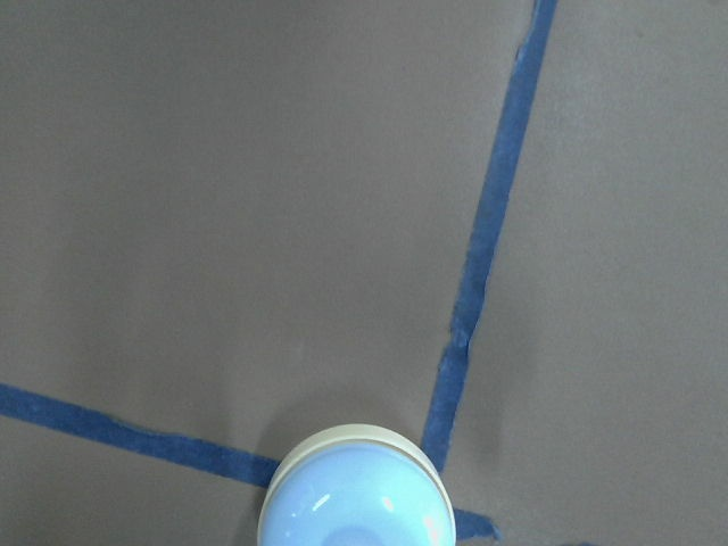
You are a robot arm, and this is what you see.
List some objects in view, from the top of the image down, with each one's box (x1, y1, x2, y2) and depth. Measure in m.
1. blue tape: [421, 0, 557, 472], 0.182 m
2. blue tape: [0, 383, 279, 487], 0.177 m
3. blue tape: [454, 508, 503, 540], 0.180 m

